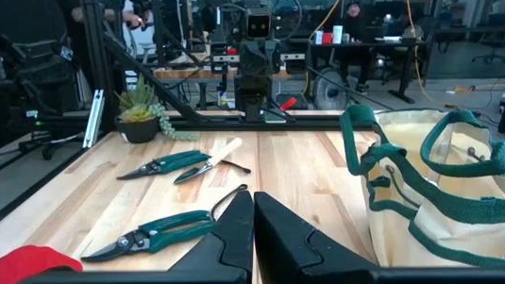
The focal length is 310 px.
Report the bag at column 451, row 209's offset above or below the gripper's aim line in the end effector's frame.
Down: 60 millimeters
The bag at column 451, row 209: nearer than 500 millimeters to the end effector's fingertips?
Yes
